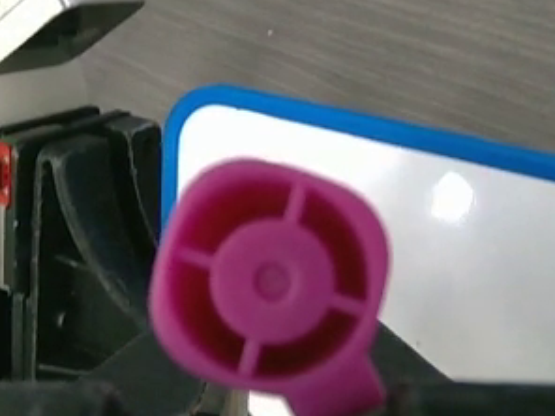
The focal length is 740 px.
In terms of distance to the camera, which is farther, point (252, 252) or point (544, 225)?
point (544, 225)

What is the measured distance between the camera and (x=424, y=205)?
0.674ft

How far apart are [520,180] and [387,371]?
0.394ft

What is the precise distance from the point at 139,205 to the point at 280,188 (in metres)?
0.18

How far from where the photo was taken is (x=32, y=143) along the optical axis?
8.74 inches

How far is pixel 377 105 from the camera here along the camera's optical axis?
38.5cm

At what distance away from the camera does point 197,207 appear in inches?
2.57

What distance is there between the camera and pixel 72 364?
24.7 cm

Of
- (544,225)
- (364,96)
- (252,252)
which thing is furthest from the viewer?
(364,96)

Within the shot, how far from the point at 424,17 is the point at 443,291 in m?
0.22

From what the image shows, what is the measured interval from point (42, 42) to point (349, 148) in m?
0.10

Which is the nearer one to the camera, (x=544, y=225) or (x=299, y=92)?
(x=544, y=225)

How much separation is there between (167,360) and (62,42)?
159mm

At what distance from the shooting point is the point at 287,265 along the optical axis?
64 millimetres

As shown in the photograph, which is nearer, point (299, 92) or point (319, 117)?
point (319, 117)

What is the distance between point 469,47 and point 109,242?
0.732 feet

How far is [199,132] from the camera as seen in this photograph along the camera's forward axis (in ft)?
0.71

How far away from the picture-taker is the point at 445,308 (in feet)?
0.69

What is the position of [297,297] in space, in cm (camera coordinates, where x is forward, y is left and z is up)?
(6.5, -0.2, -0.8)

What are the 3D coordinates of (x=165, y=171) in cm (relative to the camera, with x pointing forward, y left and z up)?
(22.8, 3.4, 1.2)

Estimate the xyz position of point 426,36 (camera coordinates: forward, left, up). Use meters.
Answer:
(0.384, -0.079, 0.091)

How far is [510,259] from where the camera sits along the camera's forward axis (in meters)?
0.20

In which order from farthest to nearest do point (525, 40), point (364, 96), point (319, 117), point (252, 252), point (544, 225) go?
1. point (364, 96)
2. point (525, 40)
3. point (319, 117)
4. point (544, 225)
5. point (252, 252)
